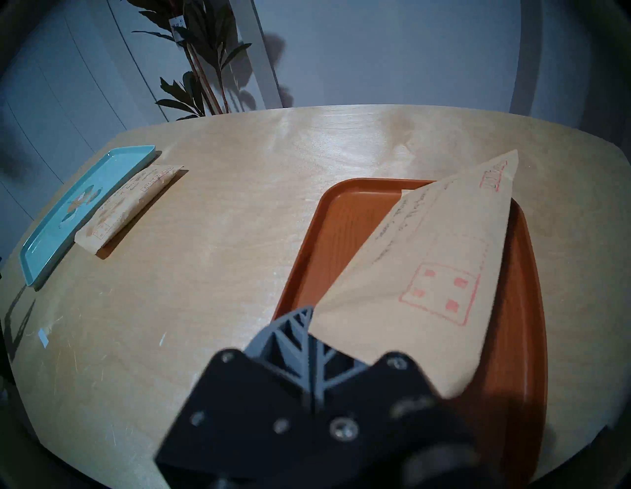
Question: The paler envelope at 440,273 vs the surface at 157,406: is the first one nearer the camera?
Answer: yep

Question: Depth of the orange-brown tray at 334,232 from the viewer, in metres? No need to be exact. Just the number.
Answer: 0.21

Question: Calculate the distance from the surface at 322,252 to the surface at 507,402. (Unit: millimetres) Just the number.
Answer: 160

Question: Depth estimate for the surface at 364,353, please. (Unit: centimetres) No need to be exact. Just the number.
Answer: 8

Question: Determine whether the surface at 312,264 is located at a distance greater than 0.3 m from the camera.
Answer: nope

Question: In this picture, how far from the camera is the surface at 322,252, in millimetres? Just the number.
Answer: 201

